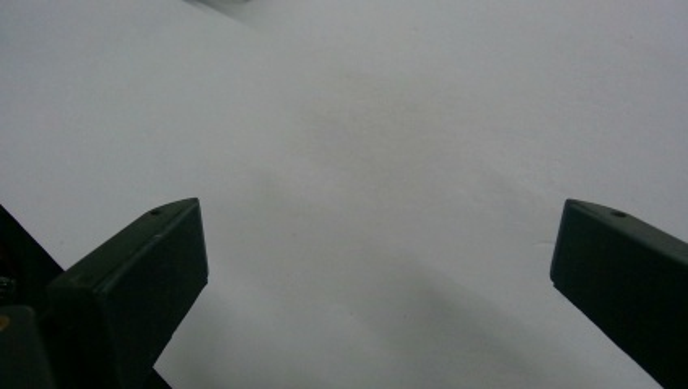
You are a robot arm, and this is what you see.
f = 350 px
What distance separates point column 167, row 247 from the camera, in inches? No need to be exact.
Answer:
The camera is 3 in from point column 167, row 247.
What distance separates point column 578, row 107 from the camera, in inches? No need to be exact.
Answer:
The camera is 7 in from point column 578, row 107.
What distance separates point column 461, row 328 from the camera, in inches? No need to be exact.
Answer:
The camera is 5 in from point column 461, row 328.
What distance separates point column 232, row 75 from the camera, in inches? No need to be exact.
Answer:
The camera is 7 in from point column 232, row 75.
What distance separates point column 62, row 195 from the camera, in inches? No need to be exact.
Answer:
The camera is 6 in from point column 62, row 195.
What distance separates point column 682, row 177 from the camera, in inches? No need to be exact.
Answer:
The camera is 6 in from point column 682, row 177.
